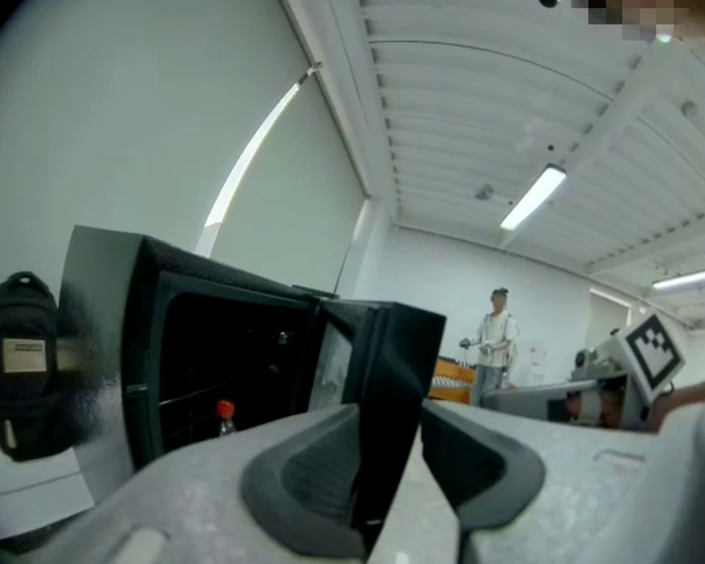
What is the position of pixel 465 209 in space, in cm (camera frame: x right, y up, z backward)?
(169.2, 115.3, -278.5)

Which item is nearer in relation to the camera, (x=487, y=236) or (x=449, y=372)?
(x=449, y=372)

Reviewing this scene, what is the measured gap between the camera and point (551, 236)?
233.8cm

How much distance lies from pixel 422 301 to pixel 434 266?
2.197 ft

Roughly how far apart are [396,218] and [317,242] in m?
2.119

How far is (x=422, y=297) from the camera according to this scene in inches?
131.29

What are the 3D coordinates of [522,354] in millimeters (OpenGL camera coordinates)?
(2830, -1174, -2586)

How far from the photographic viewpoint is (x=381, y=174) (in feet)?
8.104

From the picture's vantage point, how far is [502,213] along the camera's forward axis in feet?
8.116

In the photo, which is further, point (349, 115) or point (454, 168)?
point (454, 168)

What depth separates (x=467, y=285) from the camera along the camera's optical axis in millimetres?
3192

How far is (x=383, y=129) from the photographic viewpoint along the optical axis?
1.919 metres

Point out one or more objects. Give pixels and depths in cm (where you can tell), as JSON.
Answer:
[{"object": "dark cabinet", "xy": [227, 368]}, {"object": "person", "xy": [495, 346]}, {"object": "red-capped bottle", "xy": [223, 414], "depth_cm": 28.4}]

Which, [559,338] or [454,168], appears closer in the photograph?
[454,168]

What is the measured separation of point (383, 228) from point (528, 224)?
2.273 m

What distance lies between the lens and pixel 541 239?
251.8 cm

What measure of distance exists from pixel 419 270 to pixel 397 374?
3556mm

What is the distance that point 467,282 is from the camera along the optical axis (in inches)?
126.01
